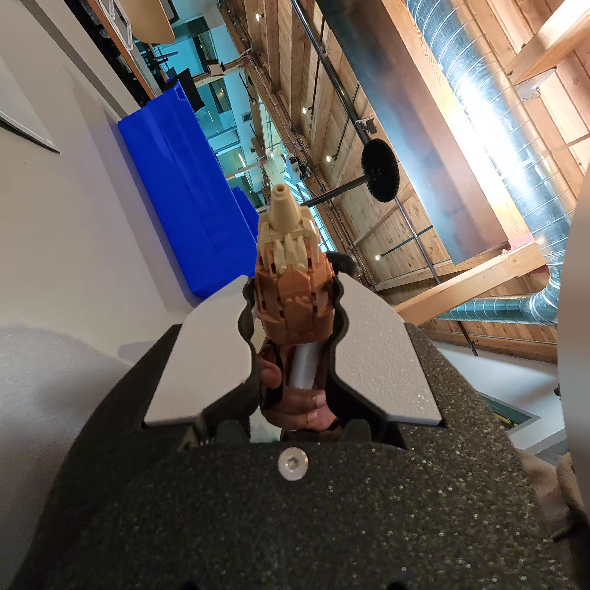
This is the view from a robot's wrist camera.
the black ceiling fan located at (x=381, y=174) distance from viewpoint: 1630 millimetres
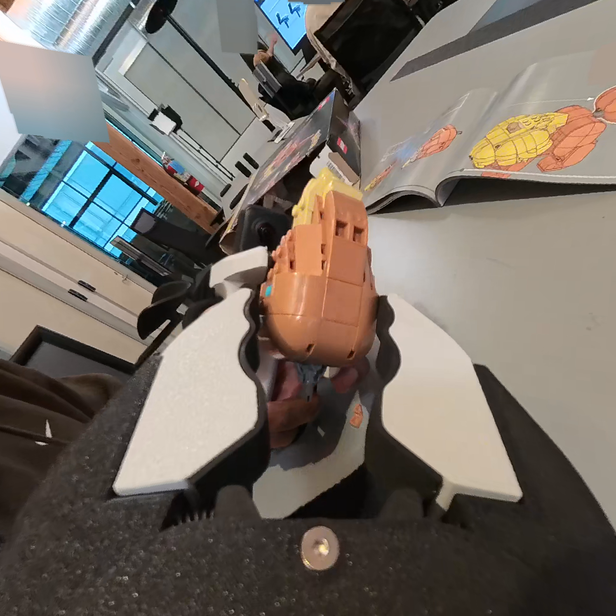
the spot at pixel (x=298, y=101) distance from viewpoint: 3854 millimetres
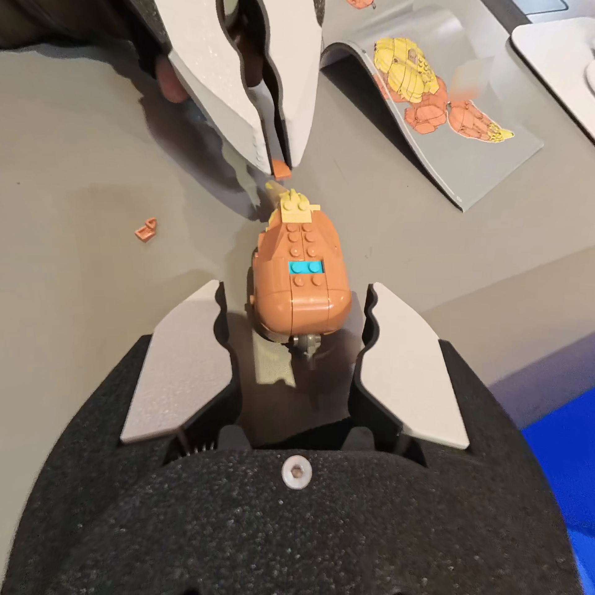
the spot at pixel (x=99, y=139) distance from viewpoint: 172 millimetres
